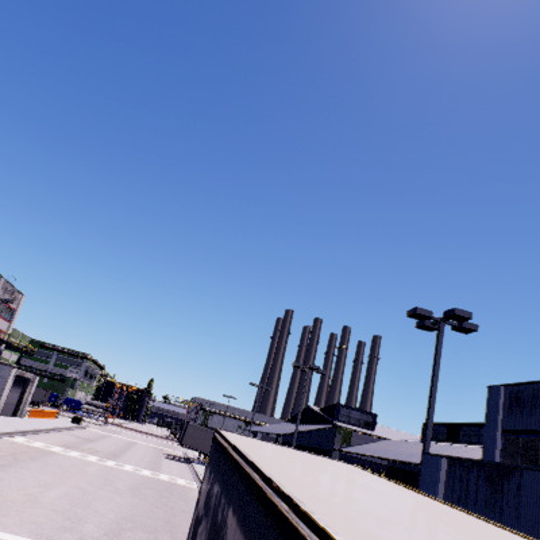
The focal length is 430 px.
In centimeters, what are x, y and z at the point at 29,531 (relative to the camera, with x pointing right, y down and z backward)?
(-731, 794, -1176)

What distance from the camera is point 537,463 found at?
791 inches

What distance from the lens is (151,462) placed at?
3883 centimetres

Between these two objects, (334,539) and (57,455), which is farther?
(57,455)

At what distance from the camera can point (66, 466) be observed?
24238 millimetres

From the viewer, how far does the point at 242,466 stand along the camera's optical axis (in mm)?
4274

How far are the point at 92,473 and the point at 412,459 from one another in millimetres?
22808

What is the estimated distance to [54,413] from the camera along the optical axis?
5786 centimetres

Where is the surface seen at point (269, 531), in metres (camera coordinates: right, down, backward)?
(-0.01, 1.81, -2.83)

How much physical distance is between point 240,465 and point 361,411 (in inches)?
1942

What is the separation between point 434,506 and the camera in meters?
4.65

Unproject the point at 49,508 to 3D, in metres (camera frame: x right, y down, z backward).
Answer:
(-8.28, 8.96, -14.67)

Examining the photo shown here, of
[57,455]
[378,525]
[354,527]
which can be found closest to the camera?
[354,527]

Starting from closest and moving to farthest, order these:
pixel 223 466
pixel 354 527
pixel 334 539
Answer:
pixel 334 539
pixel 354 527
pixel 223 466

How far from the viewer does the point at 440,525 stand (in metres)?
3.37

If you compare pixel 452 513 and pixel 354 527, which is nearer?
pixel 354 527

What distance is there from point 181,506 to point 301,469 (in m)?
20.8

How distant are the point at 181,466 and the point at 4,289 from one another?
102 feet

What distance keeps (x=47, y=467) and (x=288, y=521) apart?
25286 millimetres

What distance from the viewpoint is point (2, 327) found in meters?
52.6

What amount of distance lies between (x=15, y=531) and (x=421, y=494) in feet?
39.7

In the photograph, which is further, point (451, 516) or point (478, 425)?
point (478, 425)

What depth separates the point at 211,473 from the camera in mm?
6419
